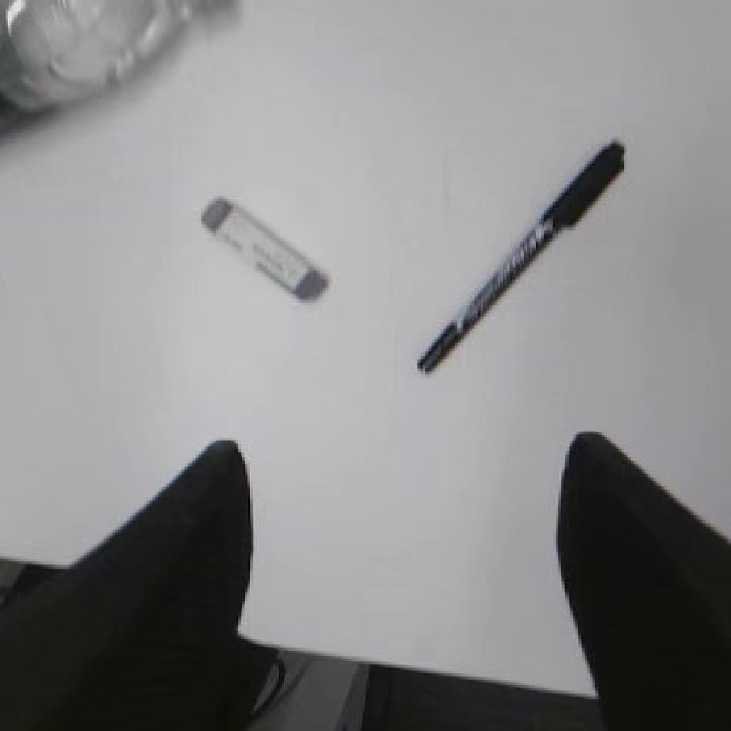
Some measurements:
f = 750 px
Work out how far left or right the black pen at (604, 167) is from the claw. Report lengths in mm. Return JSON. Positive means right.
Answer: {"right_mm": 91}
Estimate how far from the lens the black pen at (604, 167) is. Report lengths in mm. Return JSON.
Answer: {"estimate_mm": 332}
